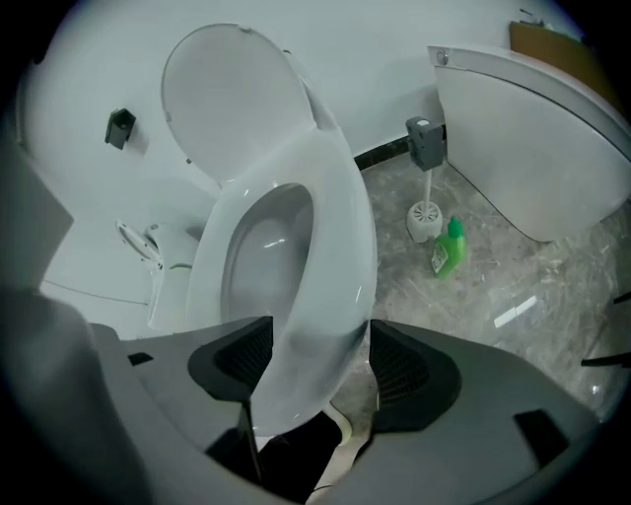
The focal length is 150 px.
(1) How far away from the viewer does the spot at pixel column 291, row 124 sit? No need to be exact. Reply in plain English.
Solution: Looks like 27 cm.
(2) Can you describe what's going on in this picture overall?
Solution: A two-jawed gripper is held over a white toilet in a bathroom, seen through a wide-angle lens. To the right, a brush in a holder and a green bottle stand on a glossy grey floor near a large white fixture. A small dark grey object is mounted on the wall to the left.
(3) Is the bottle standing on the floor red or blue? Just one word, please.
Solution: Green
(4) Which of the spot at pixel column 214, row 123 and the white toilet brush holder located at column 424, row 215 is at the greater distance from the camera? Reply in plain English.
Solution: That would be the white toilet brush holder located at column 424, row 215.
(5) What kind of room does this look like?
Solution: It looks like a bathroom with white walls and a shiny grey floor.
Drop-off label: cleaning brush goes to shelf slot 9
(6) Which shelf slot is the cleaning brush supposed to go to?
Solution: Shelf slot 9
